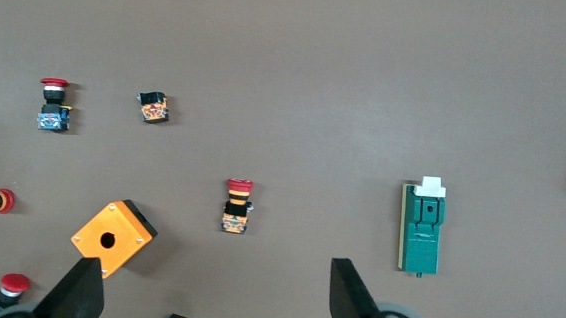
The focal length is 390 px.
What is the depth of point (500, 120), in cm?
56.3
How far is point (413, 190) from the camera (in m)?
0.53
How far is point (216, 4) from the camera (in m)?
0.60
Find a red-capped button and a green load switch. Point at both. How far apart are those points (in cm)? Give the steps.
Red-capped button: at (16, 283), depth: about 56.7 cm
Green load switch: at (422, 201), depth: about 51.7 cm
Offset in the image plane: about 59.0 cm
Depth offset = 56.7 - 51.7 = 5.0 cm
Distance = sqrt(offset in the image plane^2 + depth offset^2) = sqrt(59.0^2 + 5.0^2) = 59.2 cm
